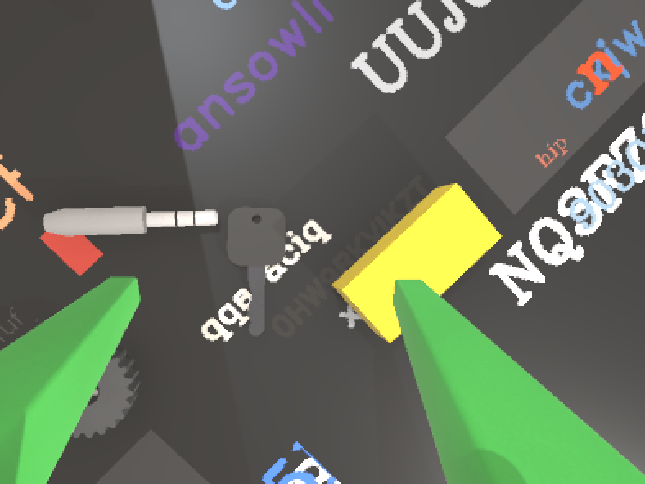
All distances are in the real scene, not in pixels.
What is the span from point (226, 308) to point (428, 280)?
0.088 meters

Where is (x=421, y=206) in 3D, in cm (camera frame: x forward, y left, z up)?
(21.6, -4.4, 1.5)

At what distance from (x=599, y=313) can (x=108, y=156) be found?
24.2cm

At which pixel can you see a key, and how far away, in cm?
(256, 252), 20.9 cm

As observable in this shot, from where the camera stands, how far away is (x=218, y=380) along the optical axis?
209 millimetres

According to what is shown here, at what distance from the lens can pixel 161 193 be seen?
204 mm

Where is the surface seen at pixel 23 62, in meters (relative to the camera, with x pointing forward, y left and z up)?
(0.194, 0.124, 0.075)

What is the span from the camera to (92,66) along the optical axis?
0.198 m

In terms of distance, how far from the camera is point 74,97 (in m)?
0.197

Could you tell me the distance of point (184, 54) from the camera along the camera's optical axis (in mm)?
205

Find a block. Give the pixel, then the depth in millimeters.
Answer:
[418,252], 203 millimeters

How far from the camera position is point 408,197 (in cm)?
22.4

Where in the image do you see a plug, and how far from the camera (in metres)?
(121, 219), 0.191 metres

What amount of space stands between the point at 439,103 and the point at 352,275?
91mm

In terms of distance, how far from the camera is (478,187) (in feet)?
0.756

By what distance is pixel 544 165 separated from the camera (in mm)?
236
